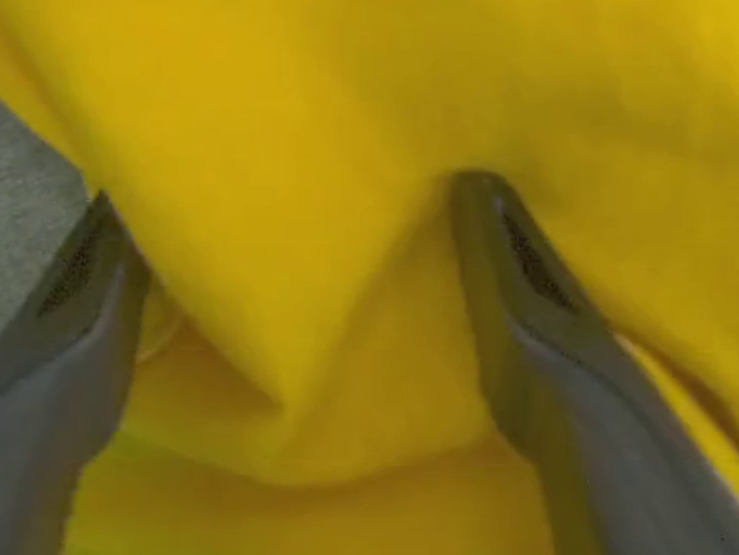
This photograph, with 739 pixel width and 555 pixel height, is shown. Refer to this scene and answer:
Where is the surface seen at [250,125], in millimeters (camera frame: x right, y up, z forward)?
(-14, 18, 97)

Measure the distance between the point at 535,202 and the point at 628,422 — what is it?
3.7 cm

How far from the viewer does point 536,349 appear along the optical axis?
0.085 metres

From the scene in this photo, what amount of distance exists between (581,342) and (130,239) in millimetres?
49

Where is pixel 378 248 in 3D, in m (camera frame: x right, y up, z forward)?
(0.001, 0.004, 0.105)

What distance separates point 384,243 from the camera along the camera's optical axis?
4.15 inches

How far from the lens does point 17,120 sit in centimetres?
11.1

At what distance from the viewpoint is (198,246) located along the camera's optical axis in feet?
0.306

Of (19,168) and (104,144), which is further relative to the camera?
(19,168)

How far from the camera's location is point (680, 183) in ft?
0.331

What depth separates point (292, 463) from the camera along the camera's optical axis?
4.16 inches

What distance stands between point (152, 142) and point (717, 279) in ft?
0.221

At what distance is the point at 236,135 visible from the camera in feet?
0.316

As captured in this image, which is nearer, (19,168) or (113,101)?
(113,101)

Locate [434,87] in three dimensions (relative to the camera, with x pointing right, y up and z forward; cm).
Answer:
(0.8, 2.3, 10.2)

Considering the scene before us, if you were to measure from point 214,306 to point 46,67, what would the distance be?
0.034 m

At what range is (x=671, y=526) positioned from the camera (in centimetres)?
7.0

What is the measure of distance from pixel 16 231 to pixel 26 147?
0.012 metres

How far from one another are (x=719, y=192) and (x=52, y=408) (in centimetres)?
7.6

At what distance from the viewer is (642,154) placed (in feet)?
0.331
